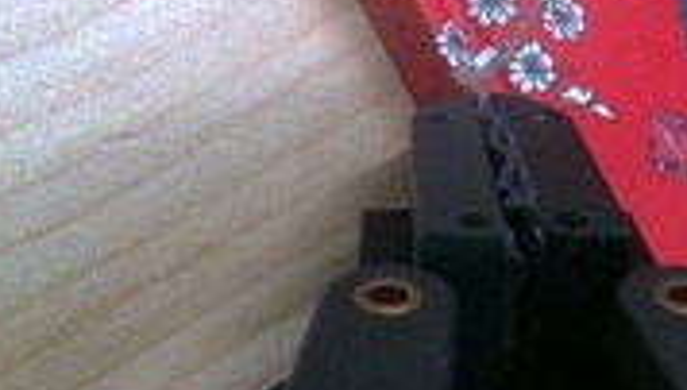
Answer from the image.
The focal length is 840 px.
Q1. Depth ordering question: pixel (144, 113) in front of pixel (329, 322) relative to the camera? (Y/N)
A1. N

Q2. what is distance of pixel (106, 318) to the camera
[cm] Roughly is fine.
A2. 9 cm

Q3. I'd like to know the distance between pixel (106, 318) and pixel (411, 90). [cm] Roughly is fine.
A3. 5 cm

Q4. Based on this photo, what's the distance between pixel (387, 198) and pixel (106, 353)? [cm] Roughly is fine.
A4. 4 cm

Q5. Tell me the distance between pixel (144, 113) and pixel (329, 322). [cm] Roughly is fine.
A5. 4 cm

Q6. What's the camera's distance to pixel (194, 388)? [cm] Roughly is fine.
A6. 10 cm

